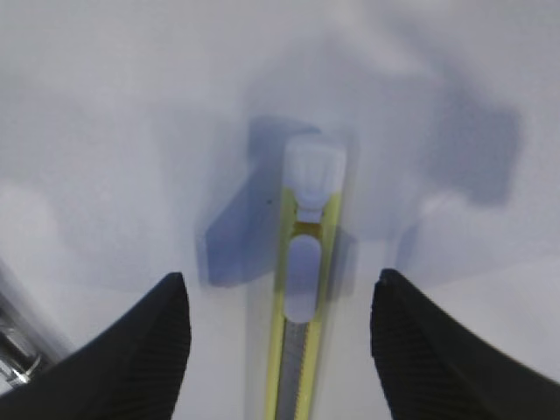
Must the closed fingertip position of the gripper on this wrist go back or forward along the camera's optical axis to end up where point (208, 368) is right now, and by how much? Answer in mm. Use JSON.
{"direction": "forward", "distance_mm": 24}

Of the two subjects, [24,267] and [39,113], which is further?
[24,267]

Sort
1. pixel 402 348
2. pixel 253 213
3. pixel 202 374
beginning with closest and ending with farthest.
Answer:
pixel 402 348 < pixel 253 213 < pixel 202 374

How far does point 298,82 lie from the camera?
0.345 feet

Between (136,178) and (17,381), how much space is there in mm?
79

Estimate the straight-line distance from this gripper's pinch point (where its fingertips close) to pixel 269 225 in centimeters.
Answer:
1.7

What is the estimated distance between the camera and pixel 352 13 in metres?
0.098

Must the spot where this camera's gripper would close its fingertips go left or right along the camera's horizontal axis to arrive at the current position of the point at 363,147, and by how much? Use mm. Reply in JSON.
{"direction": "right", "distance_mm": 22}

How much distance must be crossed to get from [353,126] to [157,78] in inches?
1.97

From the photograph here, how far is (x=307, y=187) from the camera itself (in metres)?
0.105

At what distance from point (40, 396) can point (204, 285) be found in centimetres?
6.8

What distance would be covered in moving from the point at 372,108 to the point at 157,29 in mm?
55

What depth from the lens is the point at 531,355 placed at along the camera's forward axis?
136 mm

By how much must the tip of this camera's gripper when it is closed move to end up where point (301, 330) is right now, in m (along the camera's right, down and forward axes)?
(0.007, 0.015, 0.006)

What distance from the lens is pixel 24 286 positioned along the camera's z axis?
5.32 inches

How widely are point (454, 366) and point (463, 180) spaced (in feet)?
0.180

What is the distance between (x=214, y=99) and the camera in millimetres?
108

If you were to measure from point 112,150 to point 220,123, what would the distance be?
0.030 meters

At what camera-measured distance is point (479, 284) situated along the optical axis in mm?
126

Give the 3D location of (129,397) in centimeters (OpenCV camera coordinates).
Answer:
(-2.7, 3.6, 7.7)

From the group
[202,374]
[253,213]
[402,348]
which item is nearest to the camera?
[402,348]

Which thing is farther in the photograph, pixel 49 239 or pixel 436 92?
pixel 49 239

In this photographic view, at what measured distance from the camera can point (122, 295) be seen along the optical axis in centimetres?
13.5

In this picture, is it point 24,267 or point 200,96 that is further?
point 24,267

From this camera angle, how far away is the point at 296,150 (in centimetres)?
10.3

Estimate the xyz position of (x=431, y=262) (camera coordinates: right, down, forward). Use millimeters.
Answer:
(43, 20, 124)

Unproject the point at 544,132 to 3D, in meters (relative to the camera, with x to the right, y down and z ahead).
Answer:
(0.065, -0.015, 0.107)
